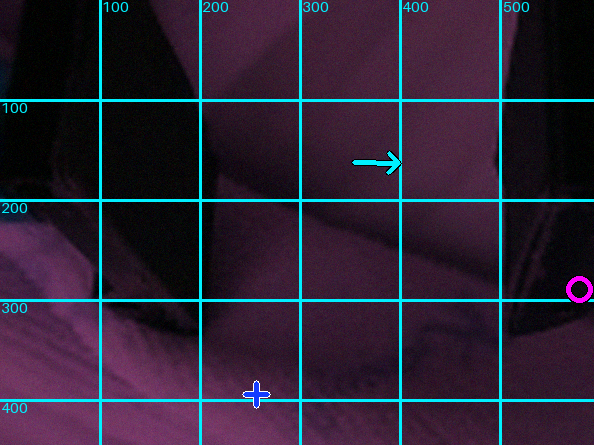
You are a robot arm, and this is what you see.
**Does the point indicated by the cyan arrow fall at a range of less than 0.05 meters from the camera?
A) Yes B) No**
B

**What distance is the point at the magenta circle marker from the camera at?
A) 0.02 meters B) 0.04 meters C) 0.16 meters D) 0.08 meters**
D

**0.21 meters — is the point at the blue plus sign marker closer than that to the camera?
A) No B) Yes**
B

